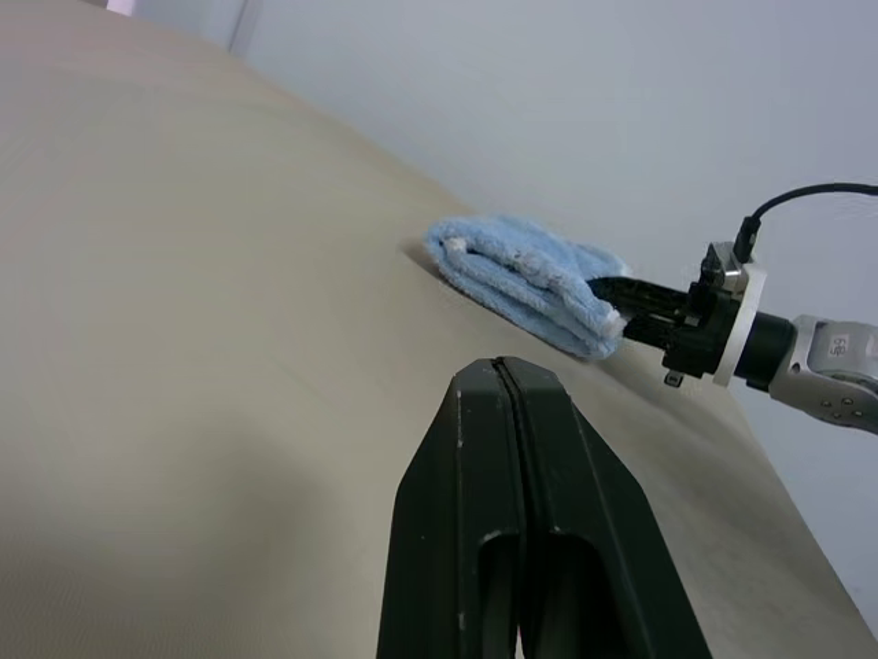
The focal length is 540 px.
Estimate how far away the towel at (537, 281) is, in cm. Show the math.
Physical size ≈ 14.9 cm
Endpoints: (426, 234), (619, 316)
Size in the image = √((619 - 426)² + (316 - 234)²) = 210 px
Distance = focal length × physical size / size in the image = 540 × 14.9 / 210 = 38.3 cm
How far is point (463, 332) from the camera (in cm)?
32.7
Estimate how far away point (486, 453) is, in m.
0.066
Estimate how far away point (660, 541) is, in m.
0.060
